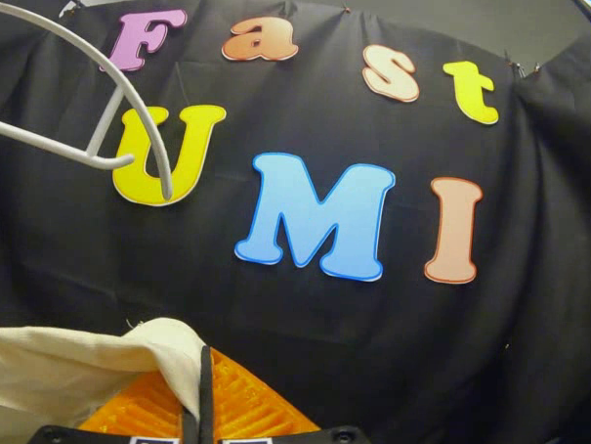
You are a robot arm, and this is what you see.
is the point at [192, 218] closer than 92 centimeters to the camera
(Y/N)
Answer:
Y
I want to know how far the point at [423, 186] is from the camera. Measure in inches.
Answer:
The camera is 29.8 inches from the point at [423, 186].
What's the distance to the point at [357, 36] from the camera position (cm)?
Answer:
87.0 centimeters or so.
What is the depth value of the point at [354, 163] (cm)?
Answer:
Depth: 75.7 centimeters.
